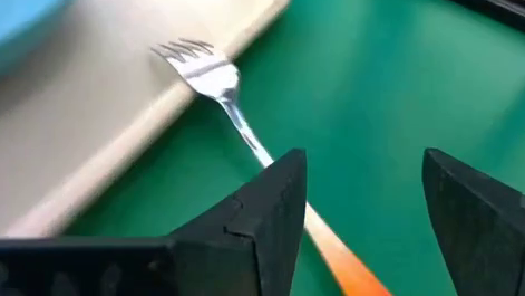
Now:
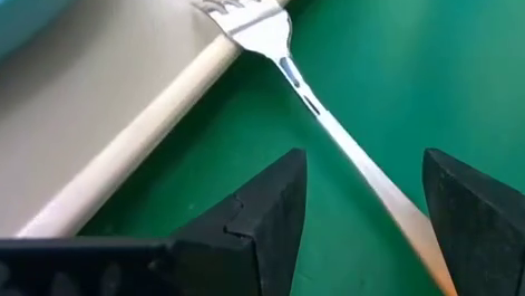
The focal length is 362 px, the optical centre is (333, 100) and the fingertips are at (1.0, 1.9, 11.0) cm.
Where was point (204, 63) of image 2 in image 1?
[167, 101]
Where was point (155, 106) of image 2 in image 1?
[126, 135]
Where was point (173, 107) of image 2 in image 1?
[141, 137]
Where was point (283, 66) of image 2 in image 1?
[230, 110]
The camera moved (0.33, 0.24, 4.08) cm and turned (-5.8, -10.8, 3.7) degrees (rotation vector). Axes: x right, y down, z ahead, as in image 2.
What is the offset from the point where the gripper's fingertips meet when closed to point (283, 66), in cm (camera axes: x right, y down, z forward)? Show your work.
Match in image 1: (230, 110)
Lens distortion: small
Corrected for the turn = (230, 110) rotated by (5.8, 10.8, -3.7) degrees = (300, 78)
Disparity in x = 300 - 283 = 17 px
Pixels from centre = 300 - 333 = -33 px
Depth = (focal length * move right - pixels from centre * move ahead) / disparity = (362 * 0.33 - (-33) * 4.08) / 17 = (119.46 - (-134.64)) / 17 = 254.1 / 17 = 14.9 cm
Right of the camera = (x - centre x) * depth / focal length = (283 - 333) * 14.9 / 362 = -2.1 cm
Down from the camera = (y - centre y) * depth / focal length = (66 - 100) * 14.9 / 362 = -1.4 cm
From the fingertips = (right, down, depth) - fingertips = (-2.1, -1.4, 14.9) - (1.0, 1.9, 11.0) = (-3.1, -3.3, 3.9) cm
If I closed now, would that point be between the fingertips? no
